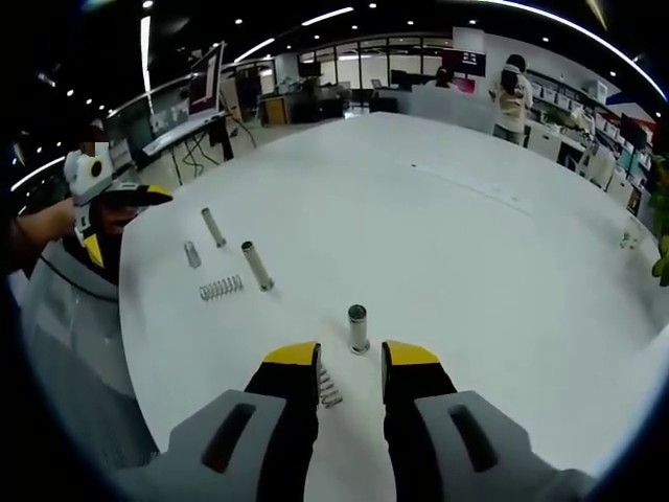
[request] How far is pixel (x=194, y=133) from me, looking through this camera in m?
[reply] 0.5 meters
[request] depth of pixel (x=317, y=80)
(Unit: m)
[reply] 3.9 meters
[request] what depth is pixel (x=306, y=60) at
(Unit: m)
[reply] 4.2 meters
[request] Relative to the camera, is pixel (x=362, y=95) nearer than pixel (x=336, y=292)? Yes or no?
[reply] no
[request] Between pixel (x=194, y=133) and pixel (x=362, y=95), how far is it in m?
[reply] 5.2 meters
